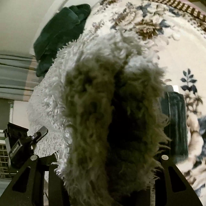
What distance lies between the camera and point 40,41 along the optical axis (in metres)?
0.730

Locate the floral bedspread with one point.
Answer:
(186, 55)

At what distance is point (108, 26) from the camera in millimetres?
401

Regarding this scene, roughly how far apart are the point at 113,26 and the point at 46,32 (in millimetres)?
793

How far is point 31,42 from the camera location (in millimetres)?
1052

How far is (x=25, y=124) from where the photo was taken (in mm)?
1064

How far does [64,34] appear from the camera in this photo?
62.7 centimetres

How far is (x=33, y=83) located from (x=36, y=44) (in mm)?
725

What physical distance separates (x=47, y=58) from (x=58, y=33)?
0.880 ft

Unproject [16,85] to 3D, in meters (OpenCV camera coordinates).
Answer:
(-1.291, -0.278, 1.020)

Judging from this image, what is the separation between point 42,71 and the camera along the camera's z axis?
33.82 inches

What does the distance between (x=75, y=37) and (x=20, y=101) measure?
1.270m

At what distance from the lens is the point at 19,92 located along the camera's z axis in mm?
1045

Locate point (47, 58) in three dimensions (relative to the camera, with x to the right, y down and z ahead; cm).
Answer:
(-53.1, -44.5, 75.8)

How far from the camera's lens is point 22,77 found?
44.52 inches
